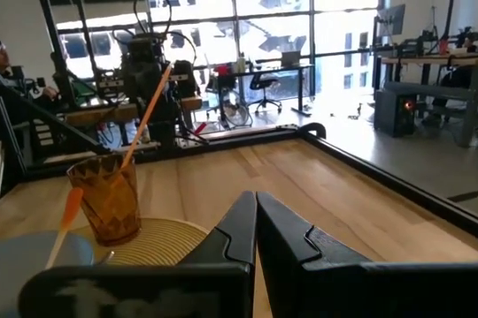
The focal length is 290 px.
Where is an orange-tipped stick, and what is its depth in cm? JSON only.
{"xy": [76, 193], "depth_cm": 32.9}
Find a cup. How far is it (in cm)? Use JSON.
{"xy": [105, 181], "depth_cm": 36.7}
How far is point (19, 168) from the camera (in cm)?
67.1
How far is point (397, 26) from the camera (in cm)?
346.1
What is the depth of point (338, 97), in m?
4.635
